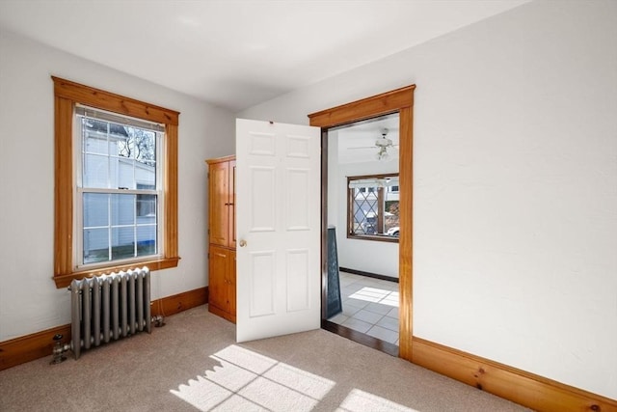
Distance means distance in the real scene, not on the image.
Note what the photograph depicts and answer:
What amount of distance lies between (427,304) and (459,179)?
3.41ft

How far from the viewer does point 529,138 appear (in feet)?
5.63

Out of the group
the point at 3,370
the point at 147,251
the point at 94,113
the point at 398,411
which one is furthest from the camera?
the point at 147,251

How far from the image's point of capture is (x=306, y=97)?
2951mm

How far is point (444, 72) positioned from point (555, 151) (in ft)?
3.12

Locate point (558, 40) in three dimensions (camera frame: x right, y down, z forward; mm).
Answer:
(1576, -1044, 1621)

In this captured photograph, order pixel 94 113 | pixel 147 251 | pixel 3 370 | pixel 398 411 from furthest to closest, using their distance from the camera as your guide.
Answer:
pixel 147 251 > pixel 94 113 > pixel 3 370 > pixel 398 411

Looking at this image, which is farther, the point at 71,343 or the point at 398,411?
the point at 71,343

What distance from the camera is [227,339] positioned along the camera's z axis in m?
2.53

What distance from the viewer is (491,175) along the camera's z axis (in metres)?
1.85

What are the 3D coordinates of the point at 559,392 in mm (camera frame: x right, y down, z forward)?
(1569, 1162, 1607)

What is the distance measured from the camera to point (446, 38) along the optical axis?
2.03 metres

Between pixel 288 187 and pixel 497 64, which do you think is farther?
pixel 288 187

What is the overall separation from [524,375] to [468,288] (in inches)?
23.9

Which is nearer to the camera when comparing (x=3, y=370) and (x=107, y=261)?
(x=3, y=370)

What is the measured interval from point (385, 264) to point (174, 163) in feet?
13.6

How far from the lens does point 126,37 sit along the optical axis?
6.87 ft

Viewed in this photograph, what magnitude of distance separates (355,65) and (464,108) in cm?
111

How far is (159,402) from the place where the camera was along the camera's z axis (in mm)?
1692

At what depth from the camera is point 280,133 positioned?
103 inches

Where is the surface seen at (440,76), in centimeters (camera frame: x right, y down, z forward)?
(106, -104, 206)

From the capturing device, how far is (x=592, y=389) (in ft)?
5.03

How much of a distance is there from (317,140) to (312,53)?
0.80 meters
